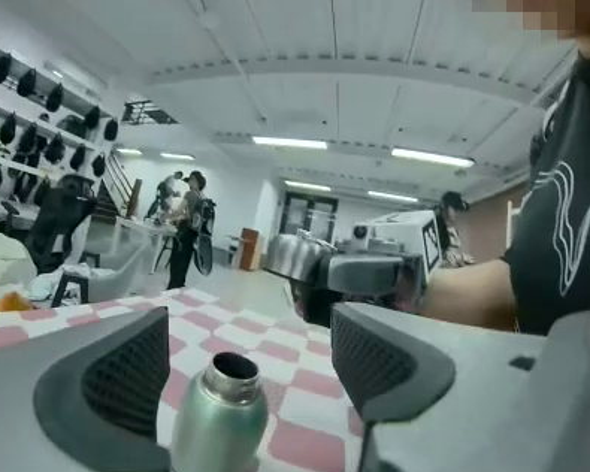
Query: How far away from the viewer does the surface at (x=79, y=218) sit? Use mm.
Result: 1262 millimeters
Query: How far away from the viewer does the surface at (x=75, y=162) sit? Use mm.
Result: 1373 millimeters
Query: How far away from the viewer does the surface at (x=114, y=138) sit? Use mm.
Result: 1747 millimeters
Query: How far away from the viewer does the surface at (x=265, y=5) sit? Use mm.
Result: 1316 millimeters
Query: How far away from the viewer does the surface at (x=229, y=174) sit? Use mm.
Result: 4662 millimeters
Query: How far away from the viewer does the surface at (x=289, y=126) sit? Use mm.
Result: 3579 millimeters
